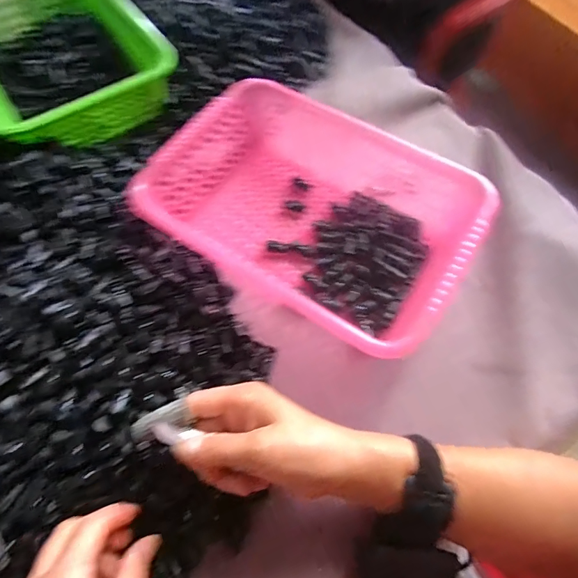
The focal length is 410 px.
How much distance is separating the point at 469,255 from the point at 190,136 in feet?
1.000

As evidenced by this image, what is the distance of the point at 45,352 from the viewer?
34.8cm

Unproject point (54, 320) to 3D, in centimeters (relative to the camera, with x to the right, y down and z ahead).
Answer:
(-20.0, 2.7, 35.2)

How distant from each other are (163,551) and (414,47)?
1.018m

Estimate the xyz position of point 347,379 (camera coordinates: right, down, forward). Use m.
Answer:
(0.057, 0.089, 0.406)

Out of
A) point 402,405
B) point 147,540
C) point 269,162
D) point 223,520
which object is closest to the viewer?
point 147,540

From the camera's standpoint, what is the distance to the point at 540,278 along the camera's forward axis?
416mm

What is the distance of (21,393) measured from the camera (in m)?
0.336

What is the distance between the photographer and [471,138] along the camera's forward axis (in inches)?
20.60

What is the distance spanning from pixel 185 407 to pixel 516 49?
118.3cm

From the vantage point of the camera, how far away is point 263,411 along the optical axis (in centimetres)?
29.5

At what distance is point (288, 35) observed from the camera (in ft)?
1.924

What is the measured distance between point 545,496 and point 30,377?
40.2 cm

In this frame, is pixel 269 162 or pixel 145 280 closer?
pixel 145 280

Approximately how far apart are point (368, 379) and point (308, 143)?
281 millimetres

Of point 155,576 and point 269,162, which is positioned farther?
point 269,162

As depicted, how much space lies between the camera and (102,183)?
0.445 meters

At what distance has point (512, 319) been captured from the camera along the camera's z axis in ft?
1.319

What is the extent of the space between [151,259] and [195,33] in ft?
1.096

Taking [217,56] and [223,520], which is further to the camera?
[217,56]

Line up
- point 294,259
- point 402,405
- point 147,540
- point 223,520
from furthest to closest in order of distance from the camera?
point 294,259 → point 402,405 → point 223,520 → point 147,540

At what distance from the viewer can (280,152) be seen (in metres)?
0.506

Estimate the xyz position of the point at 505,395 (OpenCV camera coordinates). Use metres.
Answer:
(0.198, 0.097, 0.378)
